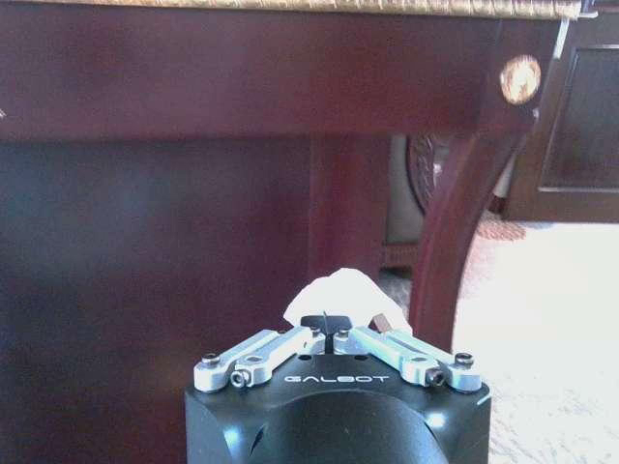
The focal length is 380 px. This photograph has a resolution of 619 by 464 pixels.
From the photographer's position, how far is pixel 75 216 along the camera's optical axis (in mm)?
550

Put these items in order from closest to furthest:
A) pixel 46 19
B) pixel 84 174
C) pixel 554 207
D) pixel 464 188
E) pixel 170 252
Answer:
1. pixel 46 19
2. pixel 464 188
3. pixel 84 174
4. pixel 170 252
5. pixel 554 207

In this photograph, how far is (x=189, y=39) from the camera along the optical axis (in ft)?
0.914

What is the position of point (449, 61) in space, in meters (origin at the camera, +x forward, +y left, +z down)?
(0.328, -0.125, -0.151)

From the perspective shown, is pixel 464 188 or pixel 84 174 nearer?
pixel 464 188

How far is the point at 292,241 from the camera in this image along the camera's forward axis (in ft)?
2.235

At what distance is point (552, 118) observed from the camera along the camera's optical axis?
1.722 metres

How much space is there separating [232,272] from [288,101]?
0.405 meters

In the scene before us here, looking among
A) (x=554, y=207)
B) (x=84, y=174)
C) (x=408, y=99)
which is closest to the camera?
(x=408, y=99)

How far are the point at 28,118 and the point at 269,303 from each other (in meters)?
0.502

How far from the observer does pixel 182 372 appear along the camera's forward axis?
0.685m

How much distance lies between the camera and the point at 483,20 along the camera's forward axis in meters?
0.320

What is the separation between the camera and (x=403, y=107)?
337 mm

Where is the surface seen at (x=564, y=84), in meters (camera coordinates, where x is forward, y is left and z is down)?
(1.645, -1.134, -0.657)

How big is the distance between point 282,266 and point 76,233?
1.098 feet

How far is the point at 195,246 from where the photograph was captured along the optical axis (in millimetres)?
619

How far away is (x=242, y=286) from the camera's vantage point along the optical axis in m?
0.677

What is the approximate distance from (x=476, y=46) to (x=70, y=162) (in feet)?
1.698

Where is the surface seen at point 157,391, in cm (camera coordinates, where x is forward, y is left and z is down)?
(67.3, 26.8, 28.3)

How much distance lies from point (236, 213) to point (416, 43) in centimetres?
39.0

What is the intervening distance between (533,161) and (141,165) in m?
1.879

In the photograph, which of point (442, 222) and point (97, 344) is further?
point (97, 344)

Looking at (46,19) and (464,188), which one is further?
(464,188)
